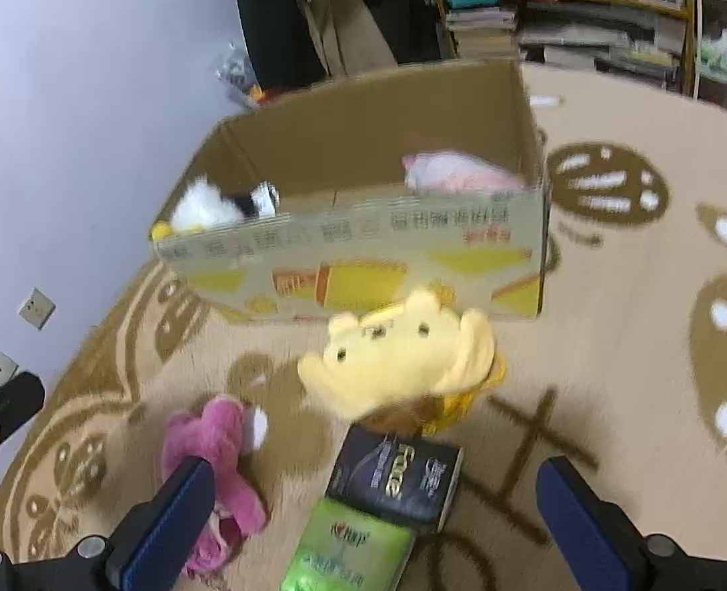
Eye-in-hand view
depth gap the point at <73, 181> vs the point at <127, 482>: 24 in
depth diff the point at <677, 292> - the point at <575, 489>: 5 in
farthest of the point at <287, 329> and the point at <483, 533>: the point at <287, 329>
